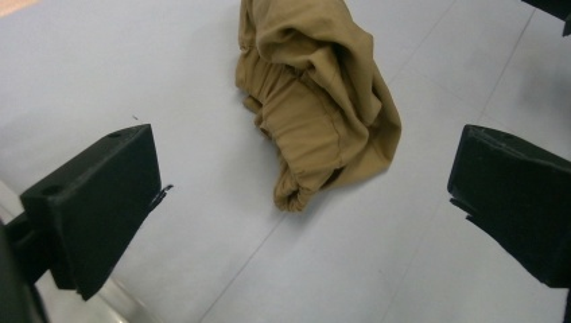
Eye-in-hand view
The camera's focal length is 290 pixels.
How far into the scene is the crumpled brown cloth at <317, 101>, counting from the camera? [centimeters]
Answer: The depth is 18.4 centimeters.
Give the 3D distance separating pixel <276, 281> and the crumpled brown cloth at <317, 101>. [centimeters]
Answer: I get 11.9 centimeters.
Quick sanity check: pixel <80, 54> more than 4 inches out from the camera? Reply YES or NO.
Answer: YES
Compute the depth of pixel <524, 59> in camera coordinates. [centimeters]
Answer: Looks like 34.9 centimeters.
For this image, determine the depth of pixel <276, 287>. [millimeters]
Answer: 189 millimeters from the camera.
